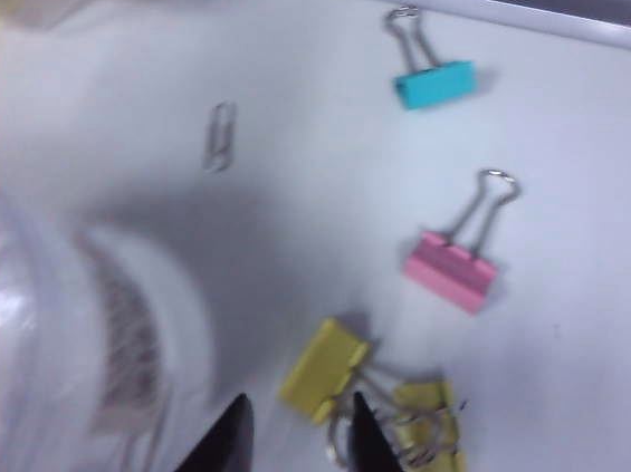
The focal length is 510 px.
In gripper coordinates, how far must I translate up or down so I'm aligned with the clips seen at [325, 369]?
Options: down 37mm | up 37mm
down 37mm

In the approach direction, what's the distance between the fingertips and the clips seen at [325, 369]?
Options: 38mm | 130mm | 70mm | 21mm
38mm

